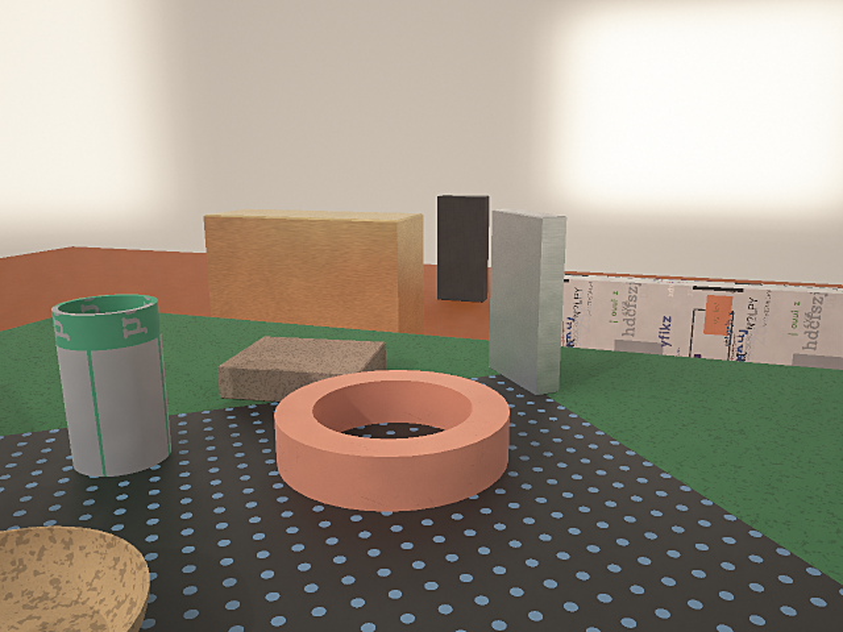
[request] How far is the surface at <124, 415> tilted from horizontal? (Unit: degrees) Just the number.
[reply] 90
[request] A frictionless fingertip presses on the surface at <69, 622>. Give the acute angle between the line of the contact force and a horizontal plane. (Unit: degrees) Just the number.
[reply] 90
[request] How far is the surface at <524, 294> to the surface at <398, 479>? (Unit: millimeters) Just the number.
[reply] 170
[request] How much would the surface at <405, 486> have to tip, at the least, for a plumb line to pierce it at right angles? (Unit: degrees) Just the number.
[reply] 90
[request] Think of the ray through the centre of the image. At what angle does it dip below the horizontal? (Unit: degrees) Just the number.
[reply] 14
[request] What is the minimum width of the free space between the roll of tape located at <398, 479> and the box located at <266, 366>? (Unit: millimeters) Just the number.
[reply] 8
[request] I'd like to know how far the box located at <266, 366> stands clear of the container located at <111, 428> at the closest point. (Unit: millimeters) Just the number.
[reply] 59
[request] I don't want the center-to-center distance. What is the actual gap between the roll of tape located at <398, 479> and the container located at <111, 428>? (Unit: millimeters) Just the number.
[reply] 53
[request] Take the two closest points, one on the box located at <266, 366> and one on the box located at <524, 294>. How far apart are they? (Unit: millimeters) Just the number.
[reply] 69
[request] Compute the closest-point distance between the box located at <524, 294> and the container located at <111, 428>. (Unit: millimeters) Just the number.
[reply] 204
